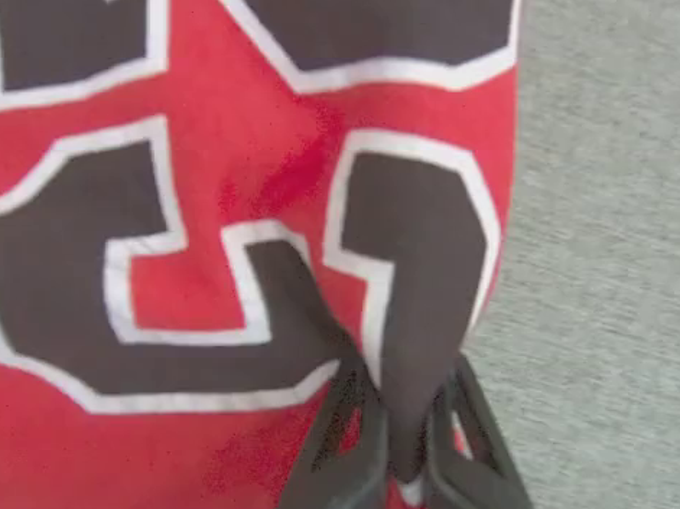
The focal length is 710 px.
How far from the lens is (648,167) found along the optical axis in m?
0.161

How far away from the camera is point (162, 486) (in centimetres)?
12.7

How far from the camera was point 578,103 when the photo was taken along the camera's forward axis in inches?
6.30

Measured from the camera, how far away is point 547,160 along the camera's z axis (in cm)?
15.8

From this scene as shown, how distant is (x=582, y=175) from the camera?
0.159 meters

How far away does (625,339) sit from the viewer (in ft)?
0.516

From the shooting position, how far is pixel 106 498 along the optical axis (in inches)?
5.09

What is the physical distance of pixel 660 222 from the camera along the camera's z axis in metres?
0.160

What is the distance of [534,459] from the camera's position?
0.503 feet
